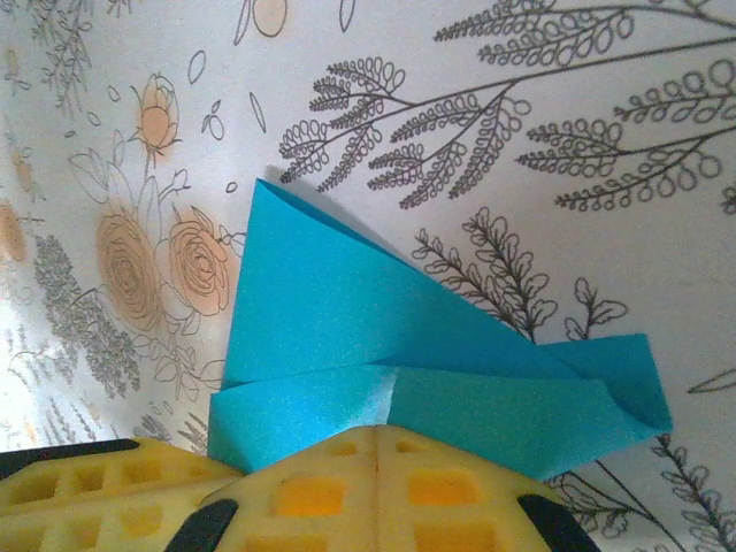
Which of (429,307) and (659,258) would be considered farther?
(429,307)

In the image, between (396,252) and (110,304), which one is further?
(110,304)

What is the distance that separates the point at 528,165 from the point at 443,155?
1.3cm

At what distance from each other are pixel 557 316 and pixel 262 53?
72mm

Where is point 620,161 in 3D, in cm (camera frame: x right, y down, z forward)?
(3.1, -1.4, 5.6)

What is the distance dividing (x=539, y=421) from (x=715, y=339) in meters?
0.026

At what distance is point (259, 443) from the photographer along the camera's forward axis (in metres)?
0.118

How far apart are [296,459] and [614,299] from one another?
2.17 inches

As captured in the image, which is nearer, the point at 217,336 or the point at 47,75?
the point at 217,336

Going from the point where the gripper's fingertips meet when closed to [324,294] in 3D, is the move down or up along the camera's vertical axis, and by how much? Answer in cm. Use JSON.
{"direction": "up", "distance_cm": 3.2}

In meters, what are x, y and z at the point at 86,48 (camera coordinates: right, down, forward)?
(-0.080, -0.064, 0.125)

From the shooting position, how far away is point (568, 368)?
6.6cm

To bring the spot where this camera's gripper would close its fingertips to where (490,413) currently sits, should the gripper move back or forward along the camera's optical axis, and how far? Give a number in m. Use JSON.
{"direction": "back", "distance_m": 0.019}

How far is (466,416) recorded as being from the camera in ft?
0.253

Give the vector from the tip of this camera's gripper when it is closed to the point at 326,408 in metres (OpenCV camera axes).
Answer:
(-0.011, -0.006, 0.005)

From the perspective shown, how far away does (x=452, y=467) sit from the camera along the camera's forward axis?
7.1 centimetres

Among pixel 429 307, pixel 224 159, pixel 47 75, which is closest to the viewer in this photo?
pixel 429 307

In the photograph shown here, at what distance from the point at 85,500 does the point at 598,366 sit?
0.120 m

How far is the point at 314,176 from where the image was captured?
0.087m

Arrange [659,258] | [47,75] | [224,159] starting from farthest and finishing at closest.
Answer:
[47,75]
[224,159]
[659,258]

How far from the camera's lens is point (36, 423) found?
263 millimetres

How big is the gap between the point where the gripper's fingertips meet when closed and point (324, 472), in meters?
0.025

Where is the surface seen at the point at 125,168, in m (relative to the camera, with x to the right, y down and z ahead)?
(-0.071, -0.031, 0.129)

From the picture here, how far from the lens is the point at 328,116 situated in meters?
0.082

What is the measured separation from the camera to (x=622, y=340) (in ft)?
0.200

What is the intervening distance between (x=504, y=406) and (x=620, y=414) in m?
0.017

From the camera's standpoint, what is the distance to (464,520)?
0.058 meters
